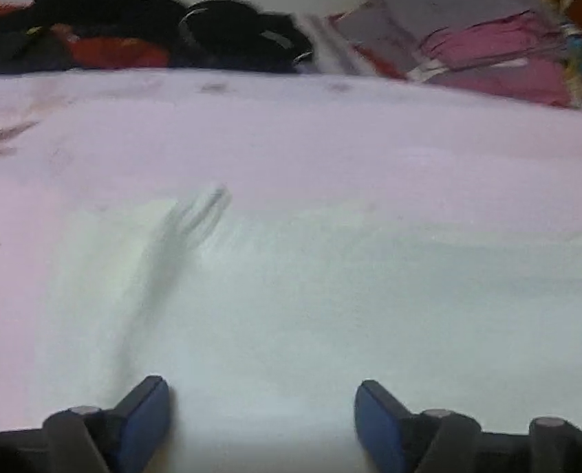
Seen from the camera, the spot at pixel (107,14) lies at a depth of 44.1 in.
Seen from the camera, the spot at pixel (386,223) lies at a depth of 10.4 in.
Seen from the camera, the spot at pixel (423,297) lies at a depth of 8.8 in.
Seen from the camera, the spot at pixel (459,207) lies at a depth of 11.3 in.
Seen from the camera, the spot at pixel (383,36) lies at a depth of 55.6 in.
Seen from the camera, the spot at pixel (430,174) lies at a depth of 12.3 in.
